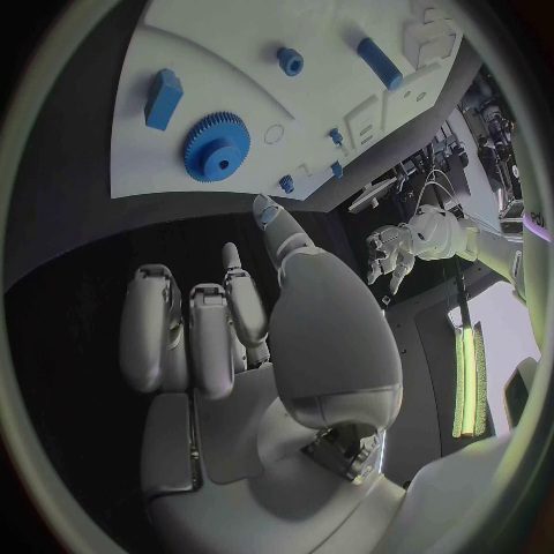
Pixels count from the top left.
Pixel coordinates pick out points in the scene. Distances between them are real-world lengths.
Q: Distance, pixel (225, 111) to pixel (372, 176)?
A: Roughly 63.9 cm
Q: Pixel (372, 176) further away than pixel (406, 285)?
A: No
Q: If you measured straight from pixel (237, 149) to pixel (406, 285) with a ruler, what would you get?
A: Roughly 359.6 cm
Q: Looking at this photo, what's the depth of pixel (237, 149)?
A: Roughly 11.0 cm
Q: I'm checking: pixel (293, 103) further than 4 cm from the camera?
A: Yes
